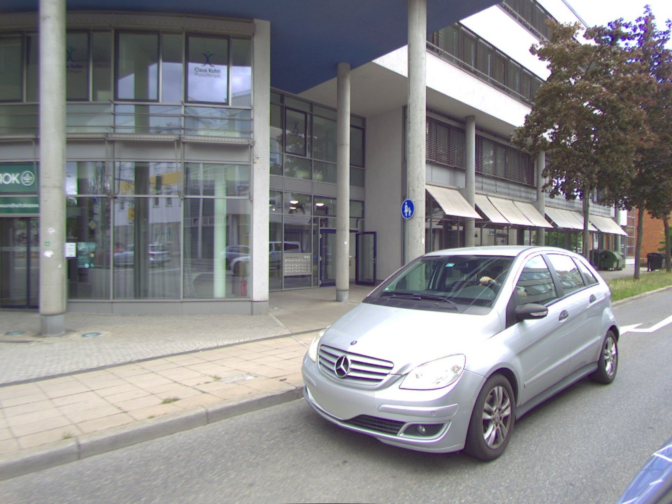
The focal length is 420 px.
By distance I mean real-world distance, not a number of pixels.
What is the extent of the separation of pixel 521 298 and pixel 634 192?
19.7 metres

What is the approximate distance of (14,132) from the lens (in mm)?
9720

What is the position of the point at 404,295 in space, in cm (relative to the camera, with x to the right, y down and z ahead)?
(69, 43, 423)

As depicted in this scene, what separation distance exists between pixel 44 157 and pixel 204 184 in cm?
446

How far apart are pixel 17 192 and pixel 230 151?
203 inches

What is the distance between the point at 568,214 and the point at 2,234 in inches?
1072

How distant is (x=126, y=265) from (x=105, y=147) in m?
2.79

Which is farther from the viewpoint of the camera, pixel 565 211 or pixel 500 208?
pixel 565 211

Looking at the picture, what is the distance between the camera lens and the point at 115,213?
33.1ft

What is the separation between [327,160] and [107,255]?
8.98 m

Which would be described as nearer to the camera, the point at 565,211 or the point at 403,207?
the point at 403,207

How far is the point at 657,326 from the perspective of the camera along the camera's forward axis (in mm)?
8568

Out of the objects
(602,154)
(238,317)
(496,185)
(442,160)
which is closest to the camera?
(238,317)

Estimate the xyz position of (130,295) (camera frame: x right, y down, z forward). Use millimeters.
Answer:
(-5130, 1051, 10362)

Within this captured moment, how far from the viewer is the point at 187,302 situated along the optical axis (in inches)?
395

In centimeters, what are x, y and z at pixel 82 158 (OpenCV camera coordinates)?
(-602, -213, 982)

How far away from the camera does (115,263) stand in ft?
33.0

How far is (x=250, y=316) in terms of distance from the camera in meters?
9.87

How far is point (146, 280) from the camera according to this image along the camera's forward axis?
10434 millimetres

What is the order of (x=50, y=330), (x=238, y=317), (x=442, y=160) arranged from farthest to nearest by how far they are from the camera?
(x=442, y=160), (x=238, y=317), (x=50, y=330)

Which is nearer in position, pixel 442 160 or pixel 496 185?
pixel 442 160

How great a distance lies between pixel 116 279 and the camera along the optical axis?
32.6 ft

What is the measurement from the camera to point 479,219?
63.5 feet
